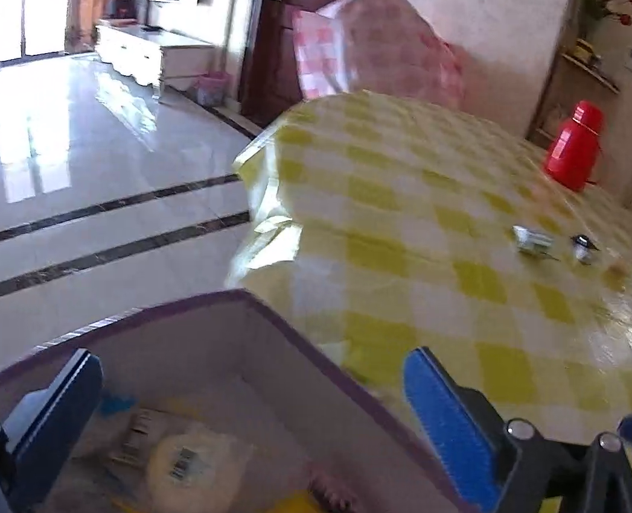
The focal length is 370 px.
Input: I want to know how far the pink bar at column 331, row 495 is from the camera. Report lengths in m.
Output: around 0.253 meters
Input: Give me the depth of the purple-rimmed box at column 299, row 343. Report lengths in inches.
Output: around 10.6 inches
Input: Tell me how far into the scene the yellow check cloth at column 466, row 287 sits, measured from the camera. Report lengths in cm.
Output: around 34.3 centimeters
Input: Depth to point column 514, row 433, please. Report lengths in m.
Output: around 0.072 meters
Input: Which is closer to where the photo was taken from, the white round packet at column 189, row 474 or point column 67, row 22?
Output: the white round packet at column 189, row 474
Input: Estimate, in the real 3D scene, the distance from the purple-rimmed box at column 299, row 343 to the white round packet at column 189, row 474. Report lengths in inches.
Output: around 4.9 inches
